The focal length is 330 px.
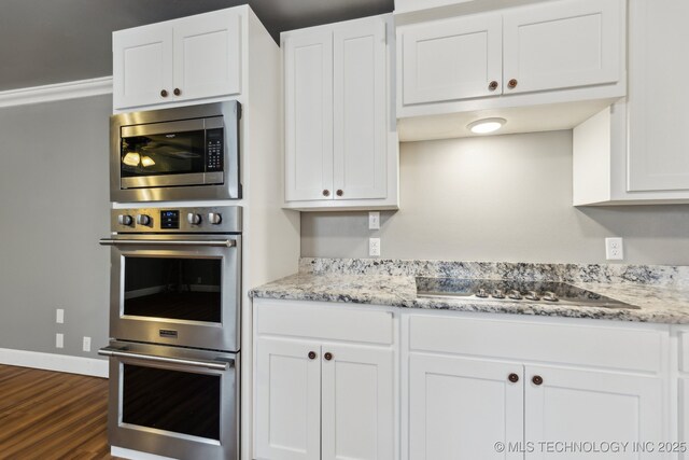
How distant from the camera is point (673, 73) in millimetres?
1393

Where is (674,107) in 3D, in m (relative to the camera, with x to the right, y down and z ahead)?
(1.40, -0.52, 1.40)

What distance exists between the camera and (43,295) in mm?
2789

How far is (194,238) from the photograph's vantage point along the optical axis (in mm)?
1582

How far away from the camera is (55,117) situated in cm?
276

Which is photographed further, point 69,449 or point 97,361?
point 97,361

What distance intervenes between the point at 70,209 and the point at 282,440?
2574 millimetres

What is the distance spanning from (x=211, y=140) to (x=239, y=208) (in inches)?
14.1

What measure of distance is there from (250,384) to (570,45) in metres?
2.11

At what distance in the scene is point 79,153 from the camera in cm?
271

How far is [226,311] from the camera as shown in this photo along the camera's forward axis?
5.08 ft

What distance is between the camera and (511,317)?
1.31 meters

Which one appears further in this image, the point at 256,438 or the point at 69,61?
the point at 69,61

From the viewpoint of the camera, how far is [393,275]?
2.05m

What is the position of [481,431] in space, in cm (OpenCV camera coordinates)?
(56, 82, 134)

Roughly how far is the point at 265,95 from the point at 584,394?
194 cm

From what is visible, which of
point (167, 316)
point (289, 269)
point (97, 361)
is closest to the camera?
point (167, 316)

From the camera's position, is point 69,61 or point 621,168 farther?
point 69,61

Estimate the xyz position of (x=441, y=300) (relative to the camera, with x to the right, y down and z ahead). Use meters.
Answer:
(0.41, 0.29, 1.39)

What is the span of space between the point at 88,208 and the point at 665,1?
148 inches

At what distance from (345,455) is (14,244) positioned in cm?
332

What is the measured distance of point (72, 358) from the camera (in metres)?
2.71

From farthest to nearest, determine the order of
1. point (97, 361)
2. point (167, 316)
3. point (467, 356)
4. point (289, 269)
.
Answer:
point (97, 361)
point (289, 269)
point (167, 316)
point (467, 356)
